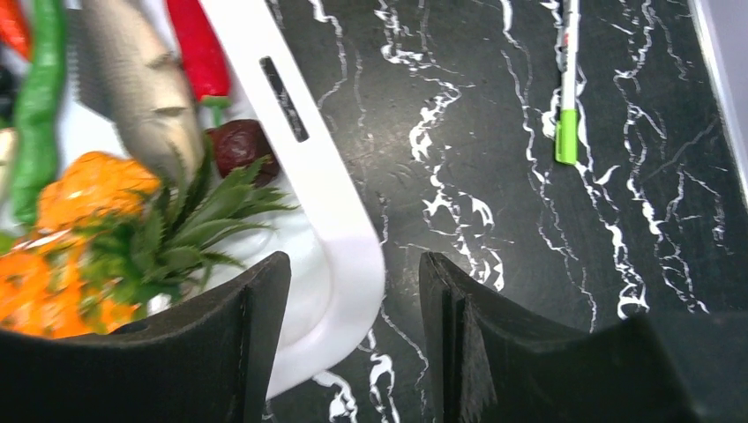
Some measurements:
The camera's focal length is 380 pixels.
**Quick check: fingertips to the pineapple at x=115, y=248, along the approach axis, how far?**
That'd be 1.7 inches.

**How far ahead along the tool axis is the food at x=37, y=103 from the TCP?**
The food at x=37, y=103 is 6.0 inches ahead.

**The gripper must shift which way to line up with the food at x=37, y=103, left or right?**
Confirmed: left.

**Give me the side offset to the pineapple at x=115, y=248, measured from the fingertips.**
5.5 inches to the left to line up with the pineapple at x=115, y=248.

